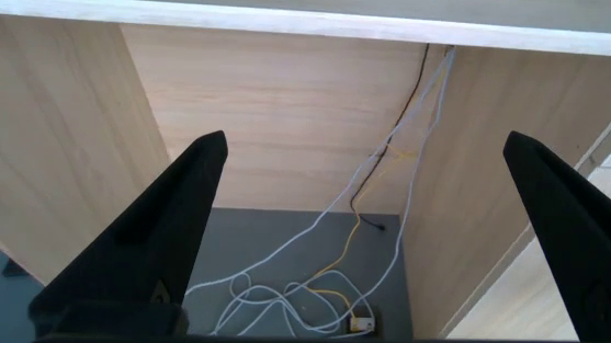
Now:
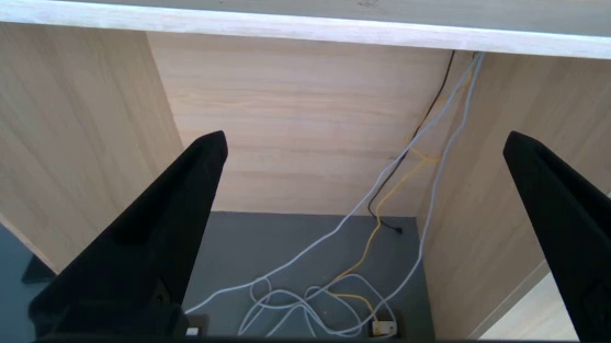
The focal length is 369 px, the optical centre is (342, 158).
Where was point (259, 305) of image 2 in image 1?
[238, 300]
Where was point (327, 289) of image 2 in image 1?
[306, 285]
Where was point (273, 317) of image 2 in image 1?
[252, 312]
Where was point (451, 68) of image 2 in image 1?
[425, 63]
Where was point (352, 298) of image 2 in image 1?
[331, 294]
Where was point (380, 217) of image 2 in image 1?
[359, 214]
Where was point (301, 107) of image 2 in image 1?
[278, 103]
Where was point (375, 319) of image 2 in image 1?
[353, 315]
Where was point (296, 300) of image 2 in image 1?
[275, 296]
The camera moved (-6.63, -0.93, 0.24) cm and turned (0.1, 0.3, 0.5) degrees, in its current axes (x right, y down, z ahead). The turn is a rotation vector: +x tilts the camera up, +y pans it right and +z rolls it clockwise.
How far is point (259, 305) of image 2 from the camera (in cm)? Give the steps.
Same point in image 1: (238, 300)
Lens distortion: small
With the camera's turn undone = (238, 300) rotated by (-0.1, -0.3, -0.5) degrees = (237, 302)
Shift in x = 237 - 259 = -22 px
Pixels from centre = 237 - 342 = -105 px
Depth = (focal length * move right - pixels from centre * move ahead) / shift = (369 * (-6.63) - (-105) * 0.24) / (-22) = (-2446.47 - (-25.2)) / (-22) = -2421.27 / (-22) = 110.1 cm
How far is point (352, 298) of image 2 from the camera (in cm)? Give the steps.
Same point in image 1: (331, 294)
Lens distortion: small
With the camera's turn undone = (331, 294) rotated by (-0.1, -0.3, -0.5) degrees = (330, 295)
Shift in x = 330 - 352 = -22 px
Pixels from centre = 330 - 342 = -12 px
Depth = (focal length * move right - pixels from centre * move ahead) / shift = (369 * (-6.63) - (-12) * 0.24) / (-22) = (-2446.47 - (-2.88)) / (-22) = -2443.59 / (-22) = 111.1 cm
